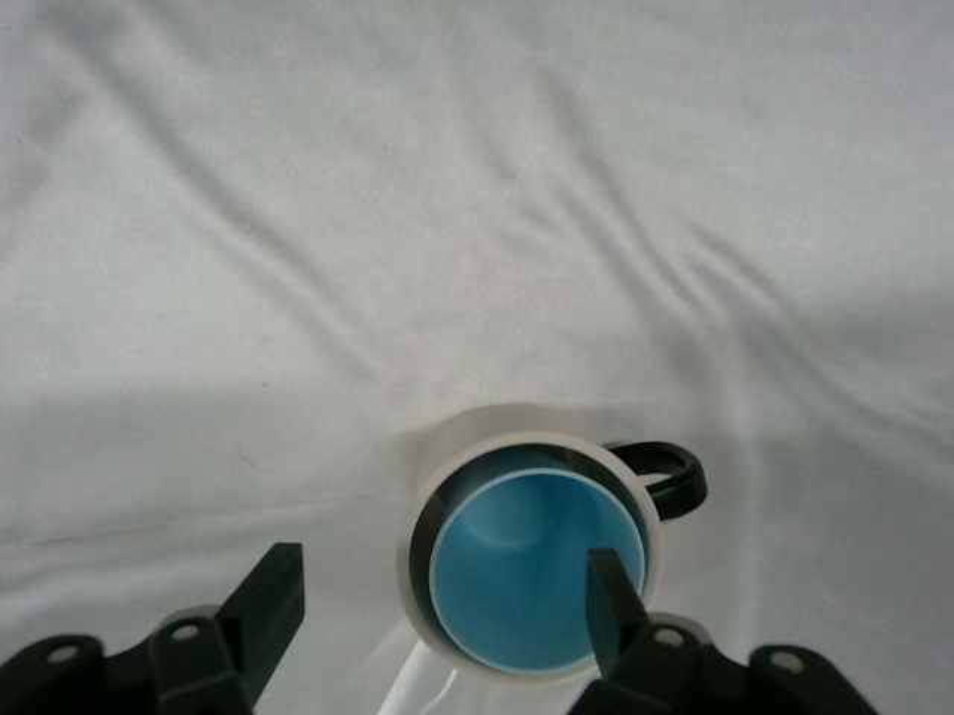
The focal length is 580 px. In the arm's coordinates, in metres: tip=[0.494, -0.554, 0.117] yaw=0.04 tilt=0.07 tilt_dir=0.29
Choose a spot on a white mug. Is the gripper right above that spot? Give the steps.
White mug: at (416, 556)
Where the gripper would land: (444, 538)
Gap right in the picture ≈ -0.009 m
Gap up in the picture ≈ -0.007 m
Picture right, in the arm's axes = (cos(yaw), sin(yaw)) = (cos(0.04), sin(0.04)) = (0.999, 0.040)
Picture up, in the arm's axes = (-sin(yaw), cos(yaw)) = (-0.040, 0.999)
Move = gap right × picture right + gap up × picture up = -0.009 × (0.999, 0.040) + (-0.007) × (-0.040, 0.999) = (-0.009, -0.007) m
Target = tip + move = (0.494, -0.554) + (-0.009, -0.007) = (0.485, -0.561) m
Distance to move = √((-0.009)² + (-0.007)²) = 0.011 m
Lined up (within 0.02 m)? 0.011 < 0.02, so yes
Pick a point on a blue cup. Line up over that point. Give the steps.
Blue cup: at (537, 574)
Where the gripper would land: (444, 538)
Gap right in the picture ≈ 0.041 m
Gap up in the picture ≈ -0.038 m
Picture right, in the arm's axes = (cos(yaw), sin(yaw)) = (cos(0.04), sin(0.04)) = (0.999, 0.040)
Picture up, in the arm's axes = (-sin(yaw), cos(yaw)) = (-0.040, 0.999)
Move = gap right × picture right + gap up × picture up = 0.041 × (0.999, 0.040) + (-0.038) × (-0.040, 0.999) = (0.042, -0.036) m
Target = tip + move = (0.494, -0.554) + (0.042, -0.036) = (0.536, -0.590) m
Distance to move = √(0.042² + (-0.036)²) = 0.055 m
Lined up already (within 0.02 m)? 0.055 ≥ 0.02, so no
